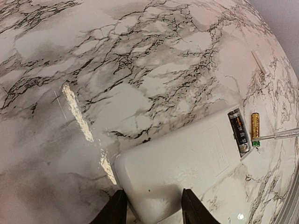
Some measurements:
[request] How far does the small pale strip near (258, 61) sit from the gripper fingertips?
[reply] 28 centimeters
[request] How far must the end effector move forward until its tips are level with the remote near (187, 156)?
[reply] 2 centimeters
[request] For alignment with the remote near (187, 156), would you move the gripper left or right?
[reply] Right
